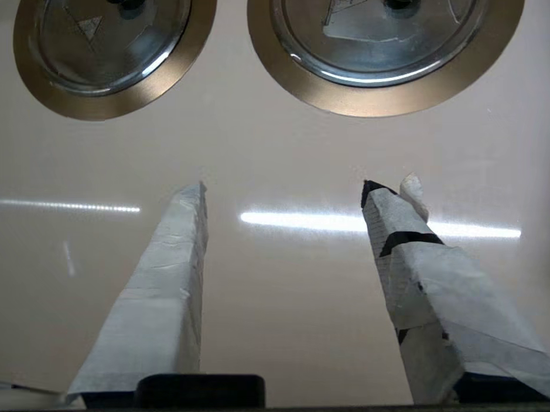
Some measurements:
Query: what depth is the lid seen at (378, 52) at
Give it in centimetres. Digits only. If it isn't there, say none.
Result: 44
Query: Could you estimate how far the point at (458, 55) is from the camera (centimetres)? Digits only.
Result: 43
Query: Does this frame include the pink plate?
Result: no
